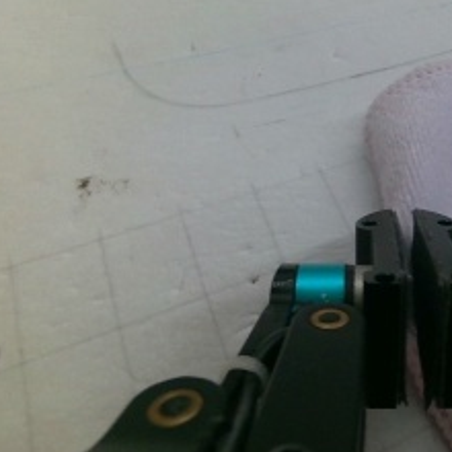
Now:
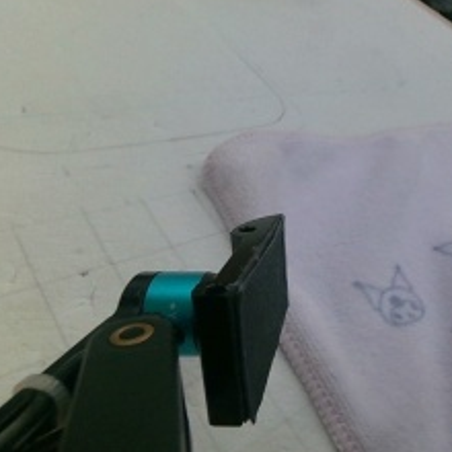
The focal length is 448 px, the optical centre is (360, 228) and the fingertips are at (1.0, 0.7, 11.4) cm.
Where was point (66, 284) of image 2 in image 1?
[235, 295]
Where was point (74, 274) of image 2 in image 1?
[244, 280]
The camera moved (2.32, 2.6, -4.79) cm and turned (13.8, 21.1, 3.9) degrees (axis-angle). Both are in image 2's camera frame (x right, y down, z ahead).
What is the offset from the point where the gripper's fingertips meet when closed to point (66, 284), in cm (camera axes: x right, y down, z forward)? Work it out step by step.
Match in image 1: (235, 295)
Lens distortion: small
Without the rotation = (235, 295) rotated by (-13.8, -21.1, -3.9) degrees = (16, 459)
Parallax in y = 459 − 284 = 175 px
Pixels from centre = 459 − 228 = 231 px
Depth = (focal length × move down − pixels from centre × move ahead) / parallax = (448 × 2.6 − 231 × (-4.79)) / 175 = (1164.8 − (-1106.49)) / 175 = 2271.29 / 175 = 13.0 cm
Right of the camera = (x − centre x) × depth / focal length = (66 − 360) × 13.0 / 448 = -8.5 cm
Down from the camera = (y − centre y) × depth / focal length = (284 − 228) × 13.0 / 448 = 1.6 cm
From the fingertips = (right, down, depth) − fingertips = (-8.5, 1.6, 13.0) − (1.0, 0.7, 11.4) = (-9.5, 0.9, 1.6) cm
If I closed now, would that point be between the fingertips? no
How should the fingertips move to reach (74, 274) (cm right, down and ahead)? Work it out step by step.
Match in image 1: (244, 280)
Lens distortion: small
Without the rotation = (244, 280) rotated by (-13.8, -21.1, -3.9) degrees = (31, 436)
Parallax in y = 436 − 274 = 162 px
Pixels from centre = 436 − 228 = 208 px
Depth = (focal length × move down − pixels from centre × move ahead) / parallax = (448 × 2.6 − 208 × (-4.79)) / 162 = (1164.8 − (-996.32)) / 162 = 2161.12 / 162 = 13.3 cm
Right of the camera = (x − centre x) × depth / focal length = (74 − 360) × 13.3 / 448 = -8.5 cm
Down from the camera = (y − centre y) × depth / focal length = (274 − 228) × 13.3 / 448 = 1.4 cm
From the fingertips = (right, down, depth) − fingertips = (-8.5, 1.4, 13.3) − (1.0, 0.7, 11.4) = (-9.5, 0.7, 1.9) cm
If I closed now, would that point be between the fingertips? no
